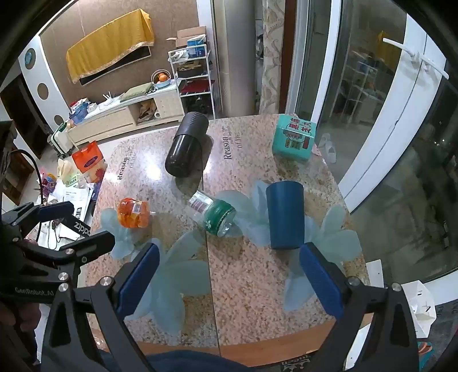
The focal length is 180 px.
The width of the dark blue cup located at (285, 195) is six centimetres.
Of the black cylinder located at (186, 146) and the dark blue cup located at (285, 195), the more distant from the viewpoint is the black cylinder.
